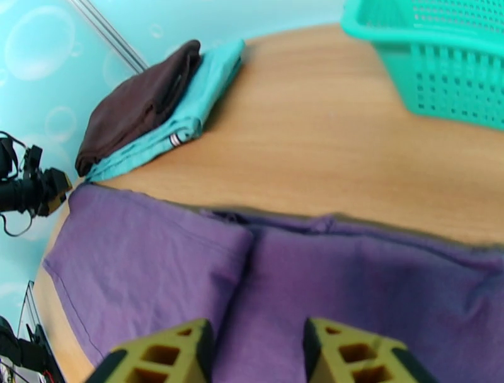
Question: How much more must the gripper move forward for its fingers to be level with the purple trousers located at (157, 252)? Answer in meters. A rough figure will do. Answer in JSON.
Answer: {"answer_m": 0.14}

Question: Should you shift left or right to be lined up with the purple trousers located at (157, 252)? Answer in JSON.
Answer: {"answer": "left"}

